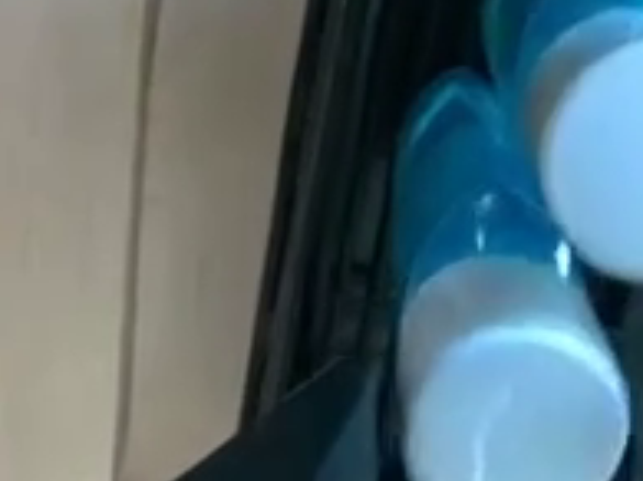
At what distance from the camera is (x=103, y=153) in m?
0.201

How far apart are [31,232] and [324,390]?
12.4 cm

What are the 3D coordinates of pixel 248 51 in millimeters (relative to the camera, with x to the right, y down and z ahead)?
(-12, -34, 193)

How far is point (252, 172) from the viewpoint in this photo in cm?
20.1

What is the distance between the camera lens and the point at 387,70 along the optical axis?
182 millimetres

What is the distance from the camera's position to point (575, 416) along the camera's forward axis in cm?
10.3

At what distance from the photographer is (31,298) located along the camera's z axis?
8.31 inches

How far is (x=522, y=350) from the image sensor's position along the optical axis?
0.102 m

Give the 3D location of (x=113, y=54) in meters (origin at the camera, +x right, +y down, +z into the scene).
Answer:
(-0.036, -0.033, 0.194)

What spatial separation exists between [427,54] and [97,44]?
58mm

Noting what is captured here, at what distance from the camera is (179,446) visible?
221 millimetres

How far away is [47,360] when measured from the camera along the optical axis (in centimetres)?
21.6

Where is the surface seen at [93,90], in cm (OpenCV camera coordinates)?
(-3.9, -2.7, 19.7)

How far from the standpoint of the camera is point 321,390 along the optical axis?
0.313 feet
